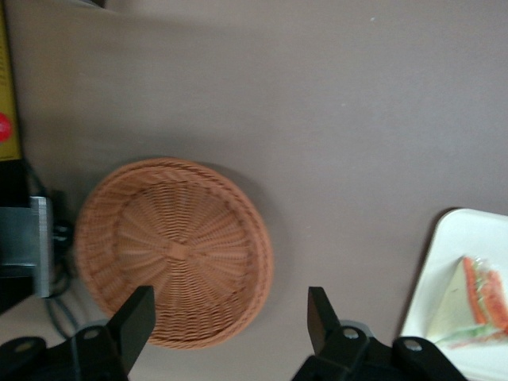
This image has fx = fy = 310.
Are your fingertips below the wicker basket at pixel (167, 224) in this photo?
Yep.
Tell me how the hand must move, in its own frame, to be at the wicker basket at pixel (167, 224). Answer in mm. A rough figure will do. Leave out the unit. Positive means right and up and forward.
[-122, -44, 305]
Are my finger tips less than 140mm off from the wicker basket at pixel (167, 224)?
Nope.
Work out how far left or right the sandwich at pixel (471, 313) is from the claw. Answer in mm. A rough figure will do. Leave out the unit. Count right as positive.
285
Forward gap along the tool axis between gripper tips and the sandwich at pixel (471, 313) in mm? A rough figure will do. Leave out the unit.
201
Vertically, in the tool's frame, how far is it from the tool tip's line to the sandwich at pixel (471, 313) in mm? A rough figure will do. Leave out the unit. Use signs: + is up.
-133
